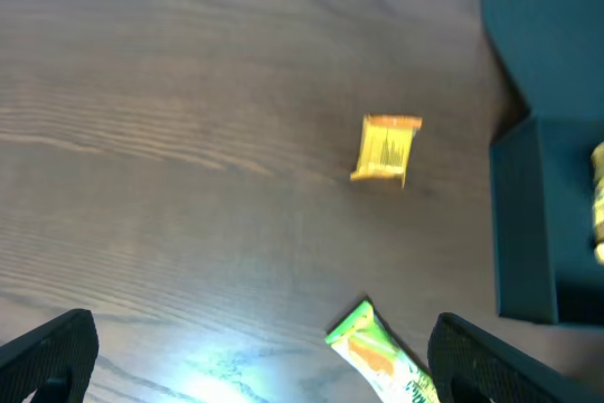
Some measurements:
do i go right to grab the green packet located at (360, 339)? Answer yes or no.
yes
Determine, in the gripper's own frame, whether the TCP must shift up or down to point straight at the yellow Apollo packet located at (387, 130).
down
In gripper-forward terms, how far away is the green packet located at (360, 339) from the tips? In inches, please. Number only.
7.4
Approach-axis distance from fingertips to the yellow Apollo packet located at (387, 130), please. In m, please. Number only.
0.316
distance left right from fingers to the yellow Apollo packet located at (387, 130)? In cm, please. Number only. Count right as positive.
13.8
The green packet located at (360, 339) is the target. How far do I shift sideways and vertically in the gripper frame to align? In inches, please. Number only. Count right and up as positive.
[3.9, -8.0]
